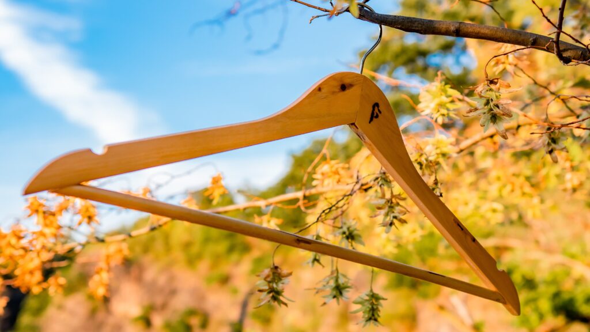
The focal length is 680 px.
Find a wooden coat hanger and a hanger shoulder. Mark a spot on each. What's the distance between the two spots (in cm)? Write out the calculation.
Wooden coat hanger: pixel (283, 124), depth ≈ 53.7 cm
Hanger shoulder: pixel (211, 140), depth ≈ 51.0 cm
Offset in the image plane ≈ 5.5 cm
Depth offset = 53.7 − 51.0 = 2.7 cm
Distance = √(offset in the image plane² + depth offset²) = √(5.5² + 2.7²) = 6.1 cm
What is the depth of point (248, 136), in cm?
52.1
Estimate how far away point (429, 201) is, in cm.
63.8
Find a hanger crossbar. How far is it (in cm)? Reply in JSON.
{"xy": [272, 234], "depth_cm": 60.1}
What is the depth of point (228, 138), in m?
0.514
